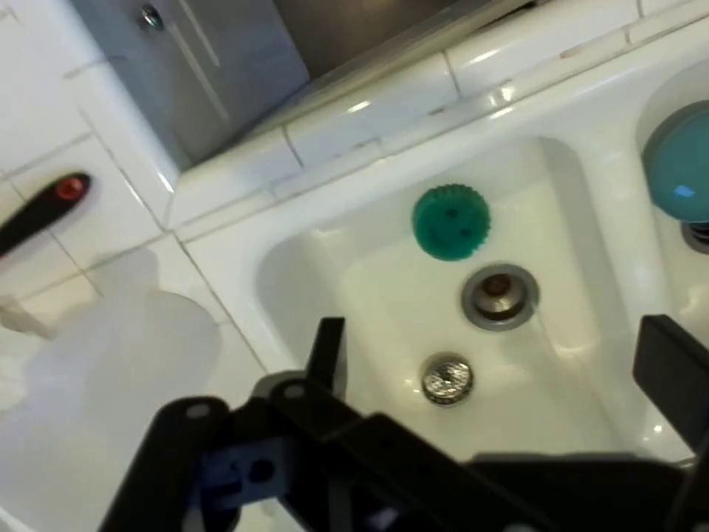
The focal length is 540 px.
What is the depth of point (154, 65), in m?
0.557
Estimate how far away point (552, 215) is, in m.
0.721
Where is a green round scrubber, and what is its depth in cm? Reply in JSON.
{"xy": [451, 222], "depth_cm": 69.9}
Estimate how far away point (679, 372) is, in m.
0.135
